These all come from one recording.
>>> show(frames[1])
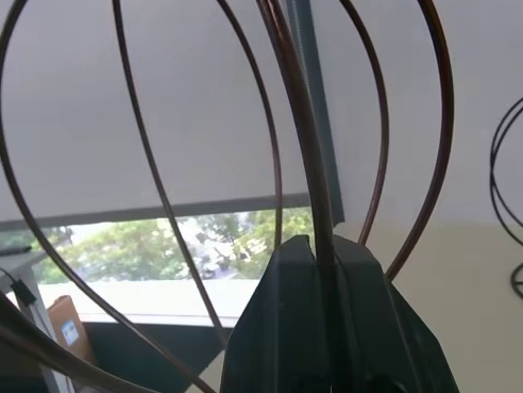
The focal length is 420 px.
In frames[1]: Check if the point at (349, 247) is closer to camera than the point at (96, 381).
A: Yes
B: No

A

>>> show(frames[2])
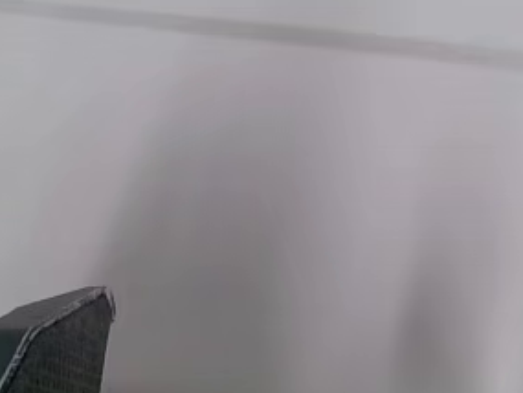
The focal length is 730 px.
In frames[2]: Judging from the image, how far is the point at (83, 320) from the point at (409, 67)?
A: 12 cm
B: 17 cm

B

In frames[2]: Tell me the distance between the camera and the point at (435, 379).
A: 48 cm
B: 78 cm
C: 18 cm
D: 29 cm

C

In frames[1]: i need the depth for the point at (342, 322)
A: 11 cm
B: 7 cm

B

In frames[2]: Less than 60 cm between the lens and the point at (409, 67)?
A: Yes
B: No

A

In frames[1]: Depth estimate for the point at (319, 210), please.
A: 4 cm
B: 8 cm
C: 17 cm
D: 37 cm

B

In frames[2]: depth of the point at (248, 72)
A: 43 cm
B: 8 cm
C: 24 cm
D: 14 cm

C

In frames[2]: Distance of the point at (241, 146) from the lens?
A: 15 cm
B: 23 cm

B

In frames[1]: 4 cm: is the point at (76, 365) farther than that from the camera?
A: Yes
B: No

A

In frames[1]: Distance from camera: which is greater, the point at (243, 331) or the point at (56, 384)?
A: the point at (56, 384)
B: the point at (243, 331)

A

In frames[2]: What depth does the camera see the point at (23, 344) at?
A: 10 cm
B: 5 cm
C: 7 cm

C

